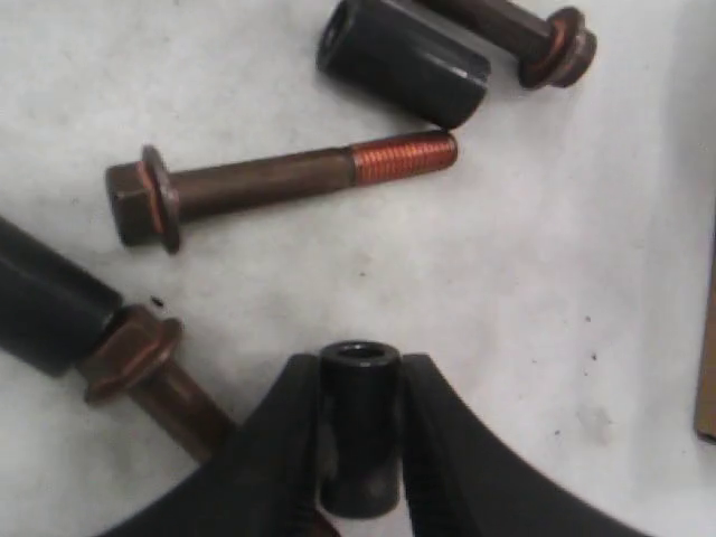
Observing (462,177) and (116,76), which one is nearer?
(116,76)

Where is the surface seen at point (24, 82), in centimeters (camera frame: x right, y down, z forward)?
(-6.0, -2.9, 9.9)

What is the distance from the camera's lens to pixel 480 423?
0.088m

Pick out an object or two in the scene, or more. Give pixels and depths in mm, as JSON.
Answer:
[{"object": "upright black sleeve", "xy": [359, 470], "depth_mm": 107}, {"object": "bare copper bolt", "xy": [280, 186], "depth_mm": 109}]

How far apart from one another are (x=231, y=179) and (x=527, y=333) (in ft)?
0.298

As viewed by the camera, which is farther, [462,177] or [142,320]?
[462,177]

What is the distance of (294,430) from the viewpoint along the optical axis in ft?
0.281

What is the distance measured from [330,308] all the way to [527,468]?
0.198 feet

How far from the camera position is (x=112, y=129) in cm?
10.6

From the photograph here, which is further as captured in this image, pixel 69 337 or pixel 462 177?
pixel 462 177

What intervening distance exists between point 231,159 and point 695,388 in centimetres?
16.3

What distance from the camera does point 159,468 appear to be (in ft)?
0.373

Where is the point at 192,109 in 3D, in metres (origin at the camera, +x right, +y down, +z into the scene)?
(-0.033, -0.027, 0.111)

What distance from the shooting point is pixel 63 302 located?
91 millimetres

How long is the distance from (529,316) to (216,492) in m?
0.103

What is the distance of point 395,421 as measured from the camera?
11.1 centimetres

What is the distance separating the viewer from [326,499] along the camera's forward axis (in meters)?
0.110

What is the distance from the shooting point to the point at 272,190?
0.108m
